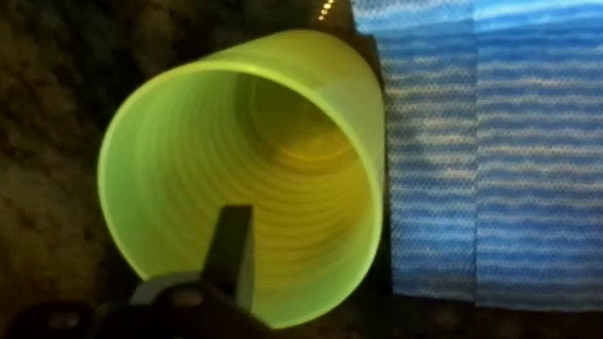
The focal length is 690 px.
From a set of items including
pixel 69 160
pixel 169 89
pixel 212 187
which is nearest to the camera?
pixel 169 89

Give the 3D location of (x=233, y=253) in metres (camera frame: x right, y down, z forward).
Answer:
(-0.013, 0.016, 0.133)

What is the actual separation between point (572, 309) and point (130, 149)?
170mm

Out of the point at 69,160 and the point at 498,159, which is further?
the point at 69,160

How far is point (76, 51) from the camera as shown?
26.6 cm

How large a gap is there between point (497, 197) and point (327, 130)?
0.064 meters

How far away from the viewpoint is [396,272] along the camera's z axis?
0.267 metres

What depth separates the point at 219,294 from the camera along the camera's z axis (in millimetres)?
118

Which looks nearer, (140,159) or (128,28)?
(140,159)

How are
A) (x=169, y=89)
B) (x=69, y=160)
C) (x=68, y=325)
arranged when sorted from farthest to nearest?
(x=69, y=160) → (x=169, y=89) → (x=68, y=325)

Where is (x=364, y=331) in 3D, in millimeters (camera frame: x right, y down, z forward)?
(26, 67, 286)

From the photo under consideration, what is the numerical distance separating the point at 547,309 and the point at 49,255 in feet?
0.696

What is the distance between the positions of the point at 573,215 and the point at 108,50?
180mm

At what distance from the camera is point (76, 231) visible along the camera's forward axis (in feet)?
0.988

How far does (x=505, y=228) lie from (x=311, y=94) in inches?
4.56

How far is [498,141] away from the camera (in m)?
0.233

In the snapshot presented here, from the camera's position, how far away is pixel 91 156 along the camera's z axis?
28.4 cm

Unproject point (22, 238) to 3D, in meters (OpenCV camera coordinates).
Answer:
(-0.125, 0.031, 0.310)

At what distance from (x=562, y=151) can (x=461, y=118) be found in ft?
0.114

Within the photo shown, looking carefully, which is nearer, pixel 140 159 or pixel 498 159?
pixel 140 159

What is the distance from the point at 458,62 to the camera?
222 millimetres

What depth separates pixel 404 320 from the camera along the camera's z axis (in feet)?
0.917

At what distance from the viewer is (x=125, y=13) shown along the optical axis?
255mm
